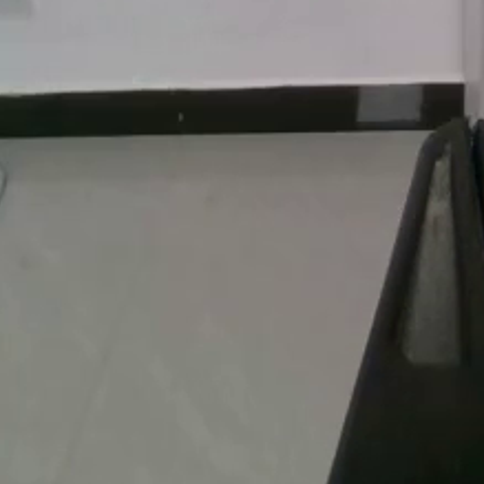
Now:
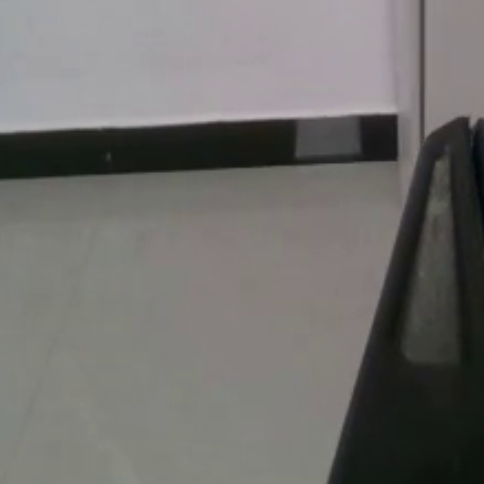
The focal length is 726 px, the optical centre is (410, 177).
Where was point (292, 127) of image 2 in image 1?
[355, 93]
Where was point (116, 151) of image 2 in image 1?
[189, 112]
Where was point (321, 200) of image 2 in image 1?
[387, 167]
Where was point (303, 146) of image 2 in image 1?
[365, 113]
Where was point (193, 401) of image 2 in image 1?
[259, 358]
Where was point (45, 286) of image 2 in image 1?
[121, 241]
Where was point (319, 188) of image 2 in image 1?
[385, 156]
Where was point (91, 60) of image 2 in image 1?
[167, 23]
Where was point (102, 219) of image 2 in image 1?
[175, 179]
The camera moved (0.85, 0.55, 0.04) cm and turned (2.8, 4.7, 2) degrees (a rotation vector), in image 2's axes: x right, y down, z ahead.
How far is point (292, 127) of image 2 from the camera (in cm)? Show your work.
In image 1: (355, 93)
Lens distortion: small
Corrected for the turn = (355, 93) rotated by (-2.8, -4.7, -2) degrees = (293, 131)
Disparity in y = 131 - 127 = 4 px, too small to triangulate
Depth by eye ≈ 99.4 cm
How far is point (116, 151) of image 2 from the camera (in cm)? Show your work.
In image 1: (189, 112)
Lens distortion: small
Corrected for the turn = (189, 112) rotated by (-2.8, -4.7, -2) degrees = (121, 155)
Disparity in x = 121 - 116 = 5 px, too small to triangulate
Depth by eye ≈ 98.6 cm
